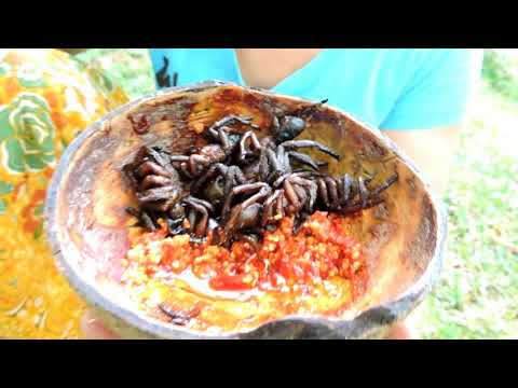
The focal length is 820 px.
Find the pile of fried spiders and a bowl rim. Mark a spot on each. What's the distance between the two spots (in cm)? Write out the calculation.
Pile of fried spiders: at (242, 182), depth ≈ 31.9 cm
Bowl rim: at (180, 332), depth ≈ 24.8 cm
Difference in the image plane ≈ 5.0 cm
Depth difference = 31.9 − 24.8 = 7.1 cm
Distance = √(difference in the image plane² + depth difference²) = √(5.0² + 7.1²) = 8.7 cm
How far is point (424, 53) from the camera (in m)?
0.388
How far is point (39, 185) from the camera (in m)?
0.366
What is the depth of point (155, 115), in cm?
32.0
